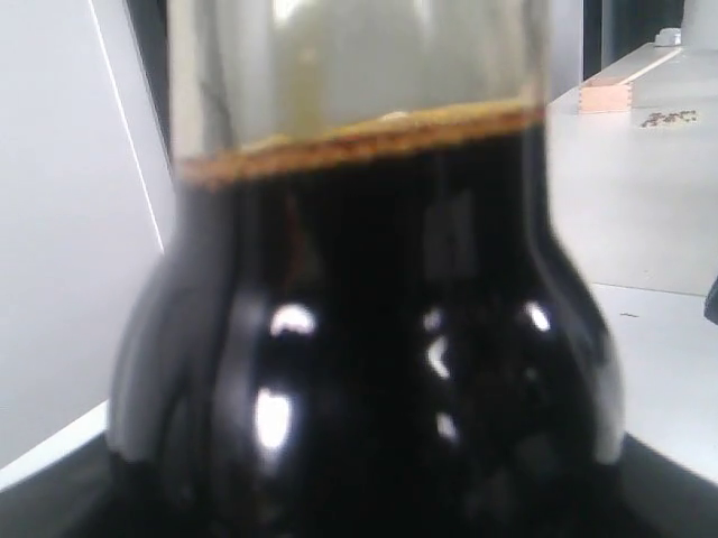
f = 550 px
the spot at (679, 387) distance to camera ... 384 mm
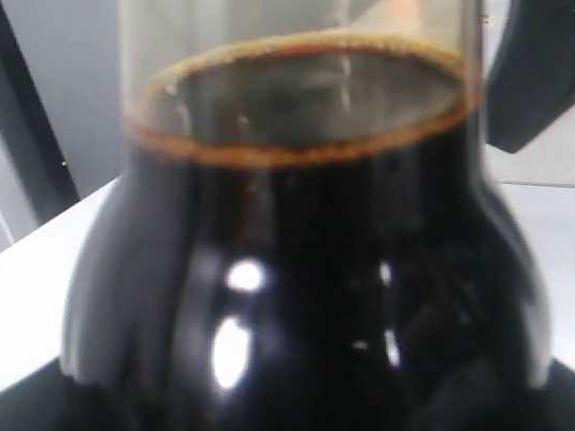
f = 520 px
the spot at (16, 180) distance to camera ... 1045 mm
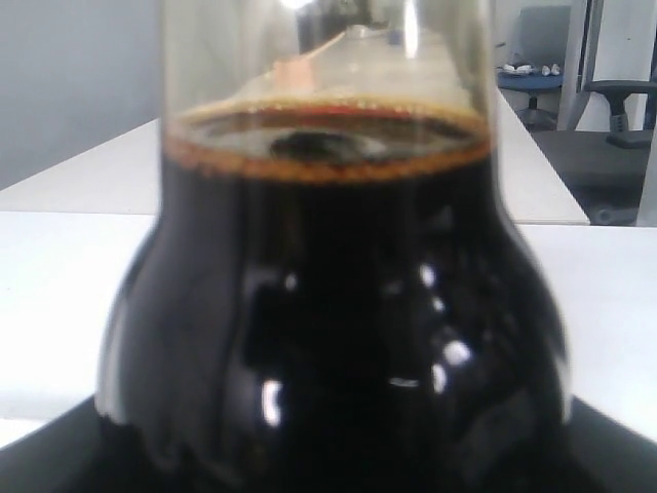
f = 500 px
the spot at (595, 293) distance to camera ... 357 mm
